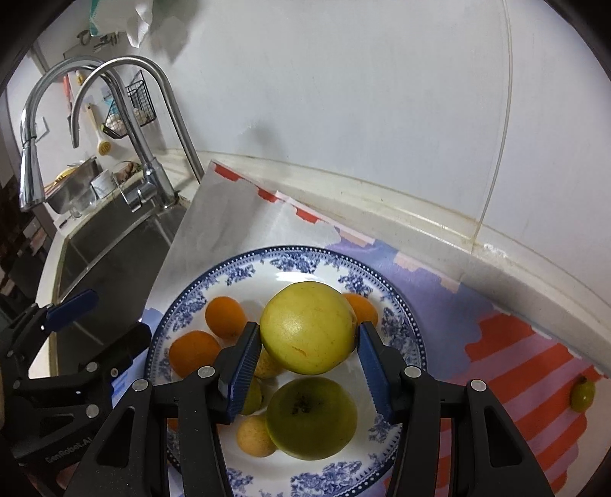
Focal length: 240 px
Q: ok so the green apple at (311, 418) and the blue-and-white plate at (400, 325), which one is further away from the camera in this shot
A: the blue-and-white plate
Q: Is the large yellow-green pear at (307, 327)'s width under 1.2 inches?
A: no
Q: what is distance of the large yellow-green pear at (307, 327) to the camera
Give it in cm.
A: 10.0 centimeters
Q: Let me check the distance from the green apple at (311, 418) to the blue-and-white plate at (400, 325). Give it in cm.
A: 9.2 centimeters
